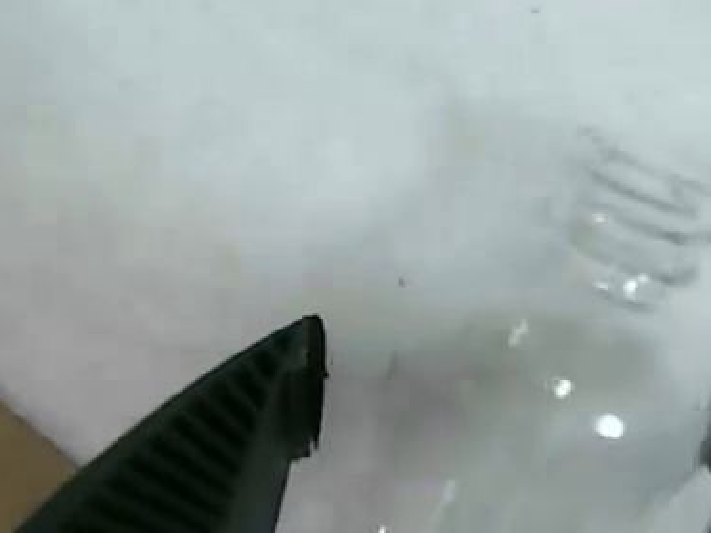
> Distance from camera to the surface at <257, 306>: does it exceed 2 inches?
yes
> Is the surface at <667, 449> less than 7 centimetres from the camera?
no
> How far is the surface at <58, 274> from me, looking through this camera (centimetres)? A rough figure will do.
about 15 centimetres
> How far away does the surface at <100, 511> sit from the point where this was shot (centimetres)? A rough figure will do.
about 9 centimetres
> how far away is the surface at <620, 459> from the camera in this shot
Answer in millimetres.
about 146 millimetres
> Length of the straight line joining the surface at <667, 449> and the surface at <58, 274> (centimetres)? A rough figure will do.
about 11 centimetres
